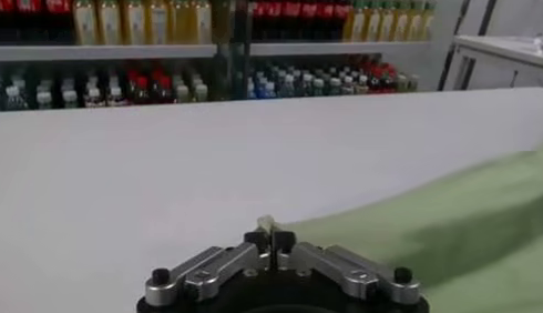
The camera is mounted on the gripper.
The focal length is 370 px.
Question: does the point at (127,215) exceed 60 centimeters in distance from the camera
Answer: No

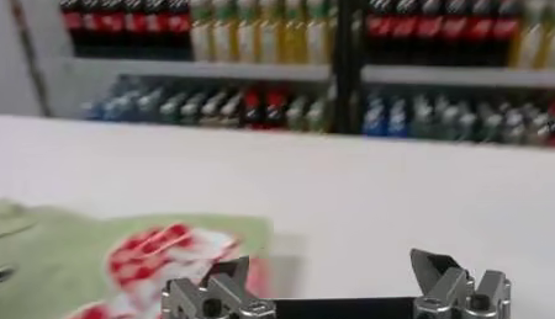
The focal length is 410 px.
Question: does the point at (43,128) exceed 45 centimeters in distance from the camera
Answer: Yes

